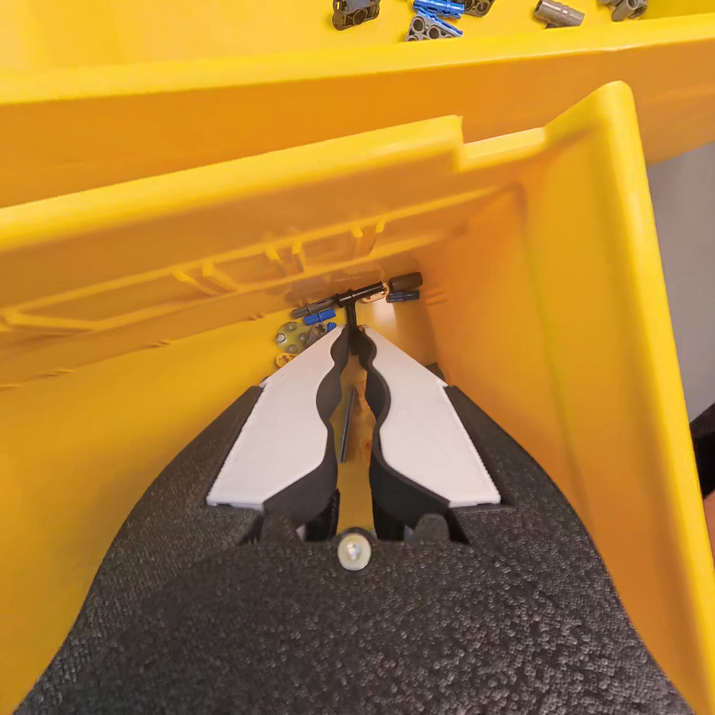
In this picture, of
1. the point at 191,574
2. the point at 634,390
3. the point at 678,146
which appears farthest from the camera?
the point at 678,146

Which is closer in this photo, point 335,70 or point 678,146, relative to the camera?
point 335,70

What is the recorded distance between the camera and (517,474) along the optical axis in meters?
0.07

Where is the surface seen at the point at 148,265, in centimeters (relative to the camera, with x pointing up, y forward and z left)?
(2.1, 6.7, 4.7)

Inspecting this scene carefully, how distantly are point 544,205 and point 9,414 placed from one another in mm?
225

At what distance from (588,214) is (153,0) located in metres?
0.20

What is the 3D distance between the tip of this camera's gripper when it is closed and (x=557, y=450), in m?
0.10

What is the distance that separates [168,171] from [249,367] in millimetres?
96

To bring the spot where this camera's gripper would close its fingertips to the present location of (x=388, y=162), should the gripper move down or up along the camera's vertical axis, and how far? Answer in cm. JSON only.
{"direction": "up", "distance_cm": 2.3}

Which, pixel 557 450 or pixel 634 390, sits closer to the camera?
pixel 634 390

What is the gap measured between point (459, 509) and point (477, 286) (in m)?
0.08

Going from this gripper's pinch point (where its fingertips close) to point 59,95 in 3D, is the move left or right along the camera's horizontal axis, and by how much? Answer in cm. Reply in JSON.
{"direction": "left", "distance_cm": 4.7}

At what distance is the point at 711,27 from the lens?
0.06 m

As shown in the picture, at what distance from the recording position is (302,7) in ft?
0.45

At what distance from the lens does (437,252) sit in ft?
0.42

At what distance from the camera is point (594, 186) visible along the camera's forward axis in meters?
0.07

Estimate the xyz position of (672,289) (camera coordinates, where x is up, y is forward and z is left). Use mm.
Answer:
(40, 178, -187)

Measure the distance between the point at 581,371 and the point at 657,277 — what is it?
0.095 feet

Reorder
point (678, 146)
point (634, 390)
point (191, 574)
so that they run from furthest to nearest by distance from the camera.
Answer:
point (678, 146)
point (634, 390)
point (191, 574)

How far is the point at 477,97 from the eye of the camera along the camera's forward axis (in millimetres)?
65

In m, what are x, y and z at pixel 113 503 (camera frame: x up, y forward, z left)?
(-0.071, 0.145, 0.118)

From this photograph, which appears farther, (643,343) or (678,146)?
(678,146)

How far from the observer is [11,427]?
0.449ft

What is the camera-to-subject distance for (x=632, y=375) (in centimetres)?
7.1

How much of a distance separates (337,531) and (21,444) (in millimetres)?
156

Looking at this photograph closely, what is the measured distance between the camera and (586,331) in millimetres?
79

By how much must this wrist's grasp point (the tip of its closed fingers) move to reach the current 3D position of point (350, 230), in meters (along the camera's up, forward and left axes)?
(0.020, -0.071, 0.002)
